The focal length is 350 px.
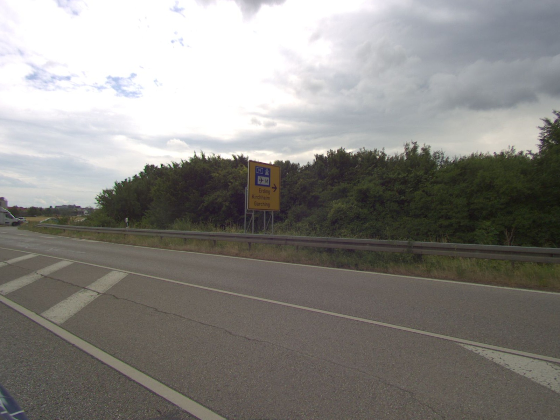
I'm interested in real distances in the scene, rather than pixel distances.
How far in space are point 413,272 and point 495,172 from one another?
11.6 meters

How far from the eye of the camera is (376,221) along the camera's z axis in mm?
19922

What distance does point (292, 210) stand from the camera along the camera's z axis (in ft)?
71.6

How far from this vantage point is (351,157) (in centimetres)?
2568

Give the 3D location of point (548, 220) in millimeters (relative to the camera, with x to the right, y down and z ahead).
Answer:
(11651, 453, 15695)

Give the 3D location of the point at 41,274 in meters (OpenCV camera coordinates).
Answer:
(-6.02, 1.60, 8.58)

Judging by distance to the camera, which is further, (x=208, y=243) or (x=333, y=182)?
(x=333, y=182)

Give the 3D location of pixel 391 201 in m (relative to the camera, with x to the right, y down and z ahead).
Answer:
(6.43, -0.51, 20.53)

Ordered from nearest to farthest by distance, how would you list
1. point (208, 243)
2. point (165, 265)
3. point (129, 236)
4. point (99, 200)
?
point (165, 265) → point (208, 243) → point (129, 236) → point (99, 200)

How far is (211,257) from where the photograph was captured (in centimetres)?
1204

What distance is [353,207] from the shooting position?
20203 mm

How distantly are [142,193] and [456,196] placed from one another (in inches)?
1298

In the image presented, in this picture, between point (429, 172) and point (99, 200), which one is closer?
point (429, 172)

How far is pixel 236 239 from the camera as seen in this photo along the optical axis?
13191 millimetres

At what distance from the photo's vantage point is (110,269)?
9.37 meters

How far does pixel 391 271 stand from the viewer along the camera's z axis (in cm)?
876

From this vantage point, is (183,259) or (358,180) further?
(358,180)

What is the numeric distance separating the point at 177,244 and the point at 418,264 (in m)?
10.2

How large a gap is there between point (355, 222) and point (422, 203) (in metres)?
3.58

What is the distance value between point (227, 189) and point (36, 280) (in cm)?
1933

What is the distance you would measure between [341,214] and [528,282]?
13142 millimetres

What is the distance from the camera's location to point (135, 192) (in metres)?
38.2

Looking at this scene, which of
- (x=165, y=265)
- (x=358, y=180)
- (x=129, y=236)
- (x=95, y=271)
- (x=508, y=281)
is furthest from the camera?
(x=358, y=180)
